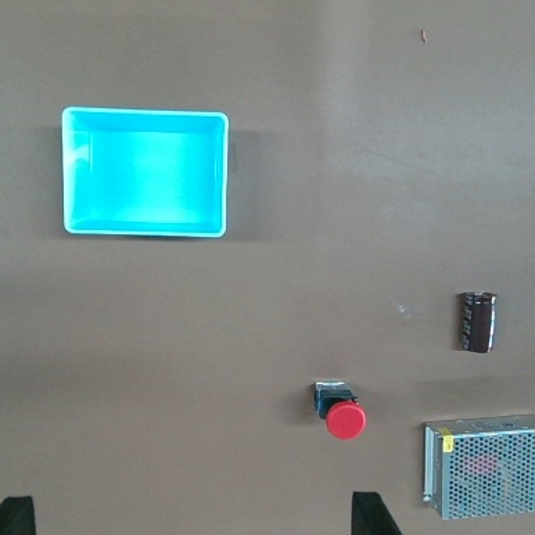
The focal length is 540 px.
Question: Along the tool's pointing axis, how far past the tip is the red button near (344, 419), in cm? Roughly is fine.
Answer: Looks like 35 centimeters.

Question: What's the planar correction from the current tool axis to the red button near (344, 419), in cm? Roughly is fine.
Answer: Move 12 centimeters to the right and 8 centimeters down.

